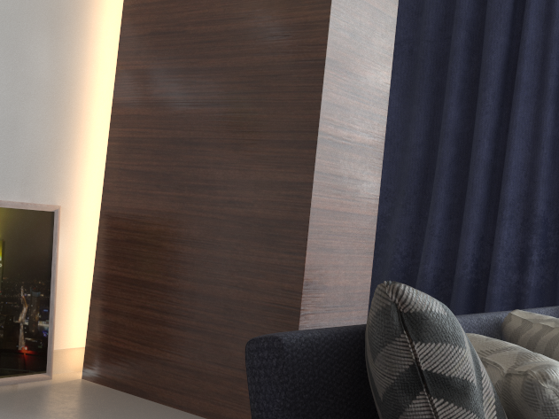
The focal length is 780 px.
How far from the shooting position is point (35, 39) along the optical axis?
3051 millimetres

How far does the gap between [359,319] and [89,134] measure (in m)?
1.37

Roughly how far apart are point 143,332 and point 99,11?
1.36m

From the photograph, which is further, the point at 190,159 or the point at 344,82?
the point at 190,159

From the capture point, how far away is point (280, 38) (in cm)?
274

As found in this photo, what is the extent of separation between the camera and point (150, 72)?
311 cm

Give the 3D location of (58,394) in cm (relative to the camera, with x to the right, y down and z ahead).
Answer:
(-82, 69, 293)

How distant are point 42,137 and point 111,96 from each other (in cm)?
40

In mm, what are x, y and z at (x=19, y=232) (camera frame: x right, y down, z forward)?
(-1015, 90, 3047)

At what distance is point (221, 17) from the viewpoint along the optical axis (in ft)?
9.53

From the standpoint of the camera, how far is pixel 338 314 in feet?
9.20

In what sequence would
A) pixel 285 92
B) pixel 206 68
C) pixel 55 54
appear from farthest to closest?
1. pixel 55 54
2. pixel 206 68
3. pixel 285 92

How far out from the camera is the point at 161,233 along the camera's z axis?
3.01 metres

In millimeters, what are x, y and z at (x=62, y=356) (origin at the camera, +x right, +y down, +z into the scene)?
(-908, 614, 3274)

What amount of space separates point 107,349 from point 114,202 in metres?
0.59

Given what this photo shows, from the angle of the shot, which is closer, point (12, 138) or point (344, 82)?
point (344, 82)

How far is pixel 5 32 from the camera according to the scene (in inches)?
116

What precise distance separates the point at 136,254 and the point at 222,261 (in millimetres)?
443

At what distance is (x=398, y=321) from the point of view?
718 mm

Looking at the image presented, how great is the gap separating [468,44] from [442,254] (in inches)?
43.4

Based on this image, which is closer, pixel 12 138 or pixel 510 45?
pixel 12 138

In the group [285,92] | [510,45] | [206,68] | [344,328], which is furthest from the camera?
[510,45]

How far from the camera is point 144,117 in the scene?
3.11 metres
